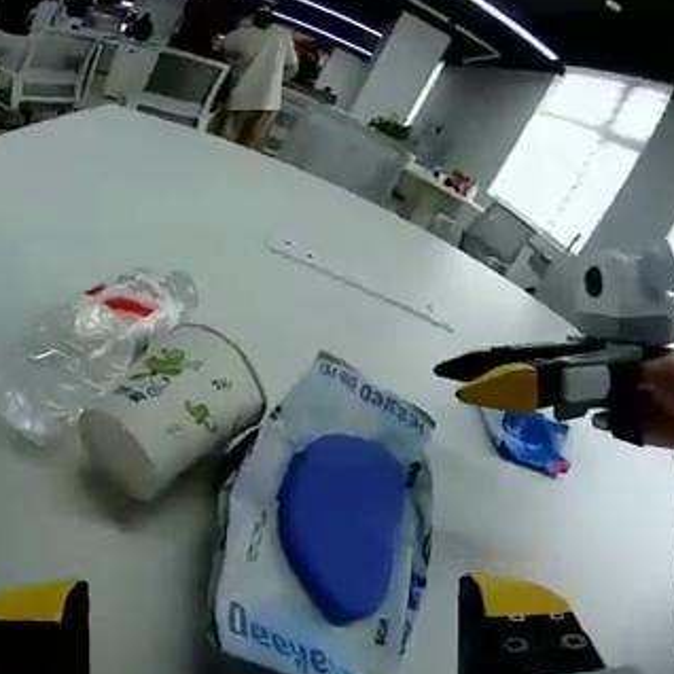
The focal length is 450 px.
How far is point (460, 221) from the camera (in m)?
3.300
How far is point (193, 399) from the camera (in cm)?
21.0
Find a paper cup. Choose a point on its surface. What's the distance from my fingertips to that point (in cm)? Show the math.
Where the fingertips would meet: pixel (266, 560), depth ≈ 12.4 cm
Paper cup: pixel (191, 393), depth ≈ 21.1 cm
Ahead = object depth - fingertip depth = 21.1 - 12.4 = 8.7 cm
Right of the fingertips ≈ -3.7 cm
Down from the fingertips ≈ -4.8 cm
Total distance = √(ahead² + right² + down²) = √(8.7² + (-3.7)² + (-4.8)²) = 10.6 cm
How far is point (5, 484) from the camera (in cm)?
18.9
